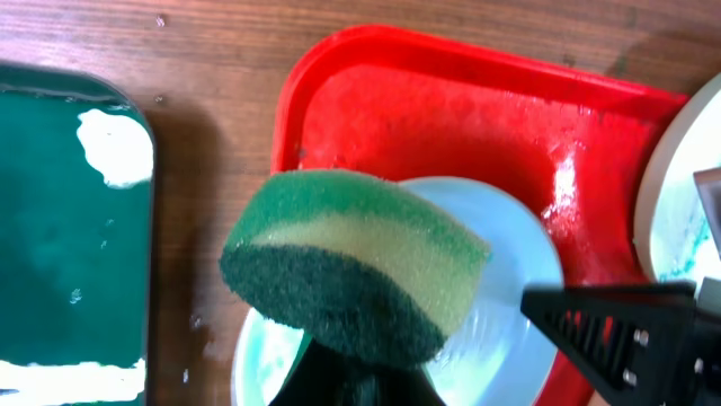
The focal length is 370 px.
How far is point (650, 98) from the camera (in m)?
0.213
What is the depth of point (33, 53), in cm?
15.3
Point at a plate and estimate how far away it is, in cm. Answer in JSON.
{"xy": [489, 368], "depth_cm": 23.3}
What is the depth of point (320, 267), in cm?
6.6
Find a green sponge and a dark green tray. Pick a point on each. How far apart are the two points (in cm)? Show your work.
Green sponge: pixel (352, 261), depth ≈ 6.4 cm
Dark green tray: pixel (73, 209), depth ≈ 16.3 cm
Gap across the image ≈ 12.8 cm
Depth gap = 16.3 - 6.4 = 9.9 cm
Total distance = √(gap across the image² + depth gap²) = √(12.8² + 9.9²) = 16.2 cm
